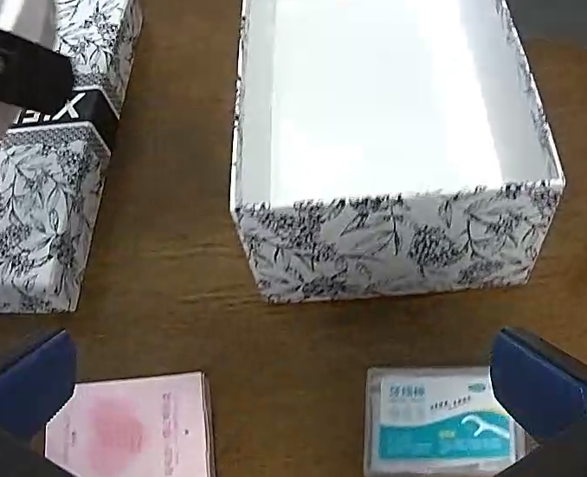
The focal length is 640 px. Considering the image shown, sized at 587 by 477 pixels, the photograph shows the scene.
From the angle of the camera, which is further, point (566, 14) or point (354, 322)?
point (566, 14)

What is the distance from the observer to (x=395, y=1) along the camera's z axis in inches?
19.32

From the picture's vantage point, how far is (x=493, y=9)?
1.203 feet

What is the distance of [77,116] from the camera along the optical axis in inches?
16.68

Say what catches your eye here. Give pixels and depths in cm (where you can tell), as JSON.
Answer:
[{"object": "pink card", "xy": [134, 436], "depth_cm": 32.5}, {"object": "floral box lid", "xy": [9, 211], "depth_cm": 38.8}, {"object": "open floral box", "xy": [398, 237], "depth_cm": 30.9}, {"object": "clear floss-pick case", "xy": [437, 432]}]

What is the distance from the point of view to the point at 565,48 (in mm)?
449

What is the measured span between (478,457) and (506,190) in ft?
0.424

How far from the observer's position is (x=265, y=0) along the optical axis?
1.433ft

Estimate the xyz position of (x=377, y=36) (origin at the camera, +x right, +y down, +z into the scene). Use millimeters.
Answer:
(65, -153, 472)

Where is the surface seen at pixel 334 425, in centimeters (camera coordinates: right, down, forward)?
(2.2, 10.0, 33.5)

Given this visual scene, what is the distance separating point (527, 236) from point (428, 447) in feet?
0.381

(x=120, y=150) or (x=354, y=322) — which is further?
(x=120, y=150)

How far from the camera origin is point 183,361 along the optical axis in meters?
0.363

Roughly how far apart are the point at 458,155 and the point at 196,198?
0.174m

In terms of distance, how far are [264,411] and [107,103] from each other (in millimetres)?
248

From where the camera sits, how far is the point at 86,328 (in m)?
0.382

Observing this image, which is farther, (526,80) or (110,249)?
(110,249)

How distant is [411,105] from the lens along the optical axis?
43.5cm
